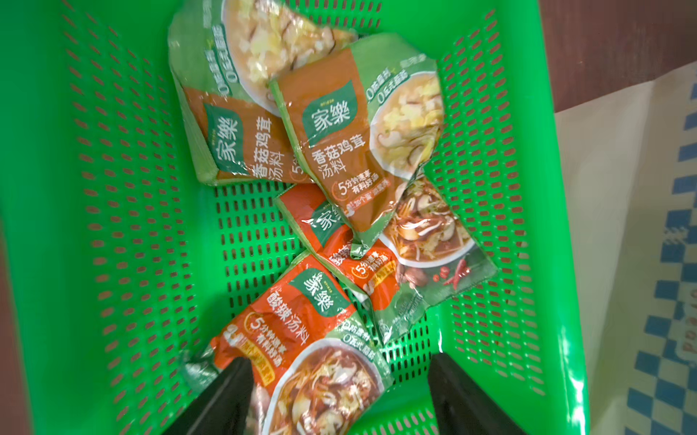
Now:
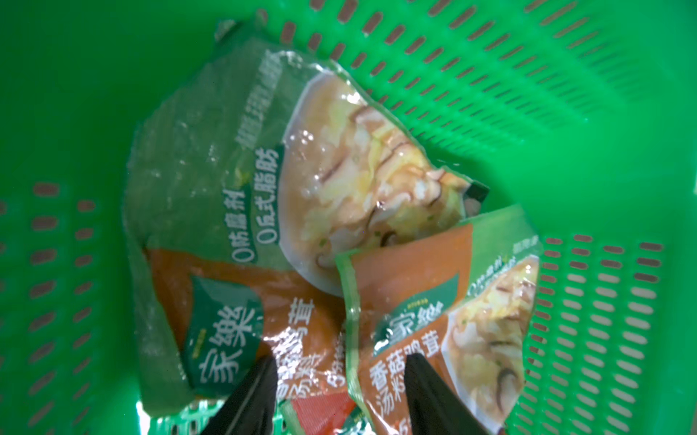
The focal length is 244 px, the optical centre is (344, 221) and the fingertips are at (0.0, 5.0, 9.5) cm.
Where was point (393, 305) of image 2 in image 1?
[307, 103]
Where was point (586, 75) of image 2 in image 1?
out of view
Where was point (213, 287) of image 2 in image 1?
[213, 107]
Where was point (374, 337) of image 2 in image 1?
[304, 128]
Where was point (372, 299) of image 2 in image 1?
[292, 101]
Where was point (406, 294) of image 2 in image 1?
[315, 96]
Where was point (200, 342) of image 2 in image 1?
[214, 136]
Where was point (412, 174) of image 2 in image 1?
[312, 37]
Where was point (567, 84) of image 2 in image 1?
out of view
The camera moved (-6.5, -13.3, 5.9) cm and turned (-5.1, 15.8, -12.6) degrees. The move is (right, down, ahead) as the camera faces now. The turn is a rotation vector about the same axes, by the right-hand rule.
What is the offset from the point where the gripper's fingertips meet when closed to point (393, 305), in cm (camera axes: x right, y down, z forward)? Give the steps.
In image 1: (307, 103)
Lens distortion: small
Without the rotation = (307, 103) rotated by (5.1, -15.8, 12.6) degrees = (264, 51)
Parallax in y = 51 − 305 = -254 px
Pixels from centre = 51 − 221 = -170 px
Depth = (focal length × move down − pixels from centre × move ahead) / parallax = (244 × (-13.3) − (-170) × 5.9) / (-254) = (-3245.2 − (-1003)) / (-254) = -2242.2 / (-254) = 8.8 cm
Right of the camera ≈ 1.8 cm
Down from the camera ≈ 2.8 cm
From the fingertips = (right, down, depth) − fingertips = (1.8, 2.8, 8.8) − (0.0, 5.0, 9.5) = (1.8, -2.2, -0.7) cm
Between the fingers? no
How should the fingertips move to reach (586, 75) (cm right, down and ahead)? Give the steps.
In image 1: out of view, so can't triangulate
Depth ≈ 8.1 cm
Right of the camera ≈ 8.0 cm
Down from the camera ≈ -4.6 cm
From the fingertips = (right, down, depth) − fingertips = (8.0, -4.6, 8.1) − (0.0, 5.0, 9.5) = (8.0, -9.6, -1.4) cm
Between the fingers? no
